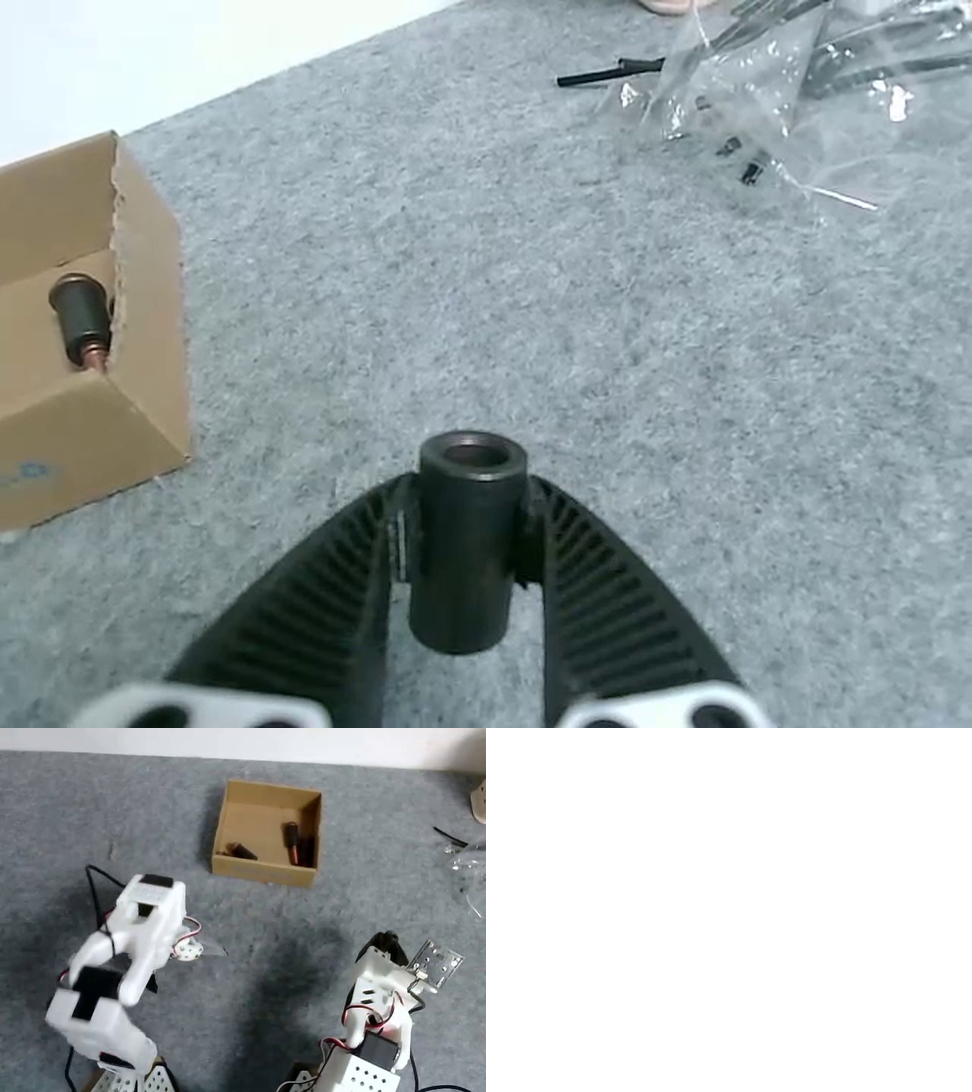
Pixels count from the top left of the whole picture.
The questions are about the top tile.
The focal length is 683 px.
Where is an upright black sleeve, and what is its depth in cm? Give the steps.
Position in the image: (469, 531)
Edges: (444, 654), (477, 431)
Size in pixels = √((477 - 444)² + (654 - 431)²) = 225 px
True size ≈ 4.2 cm
Depth = focal length × true size / size in pixels = 683 × 4.2 / 225 = 12.7 cm
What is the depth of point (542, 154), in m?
0.316
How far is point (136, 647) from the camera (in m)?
0.198
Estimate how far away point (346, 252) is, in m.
0.296
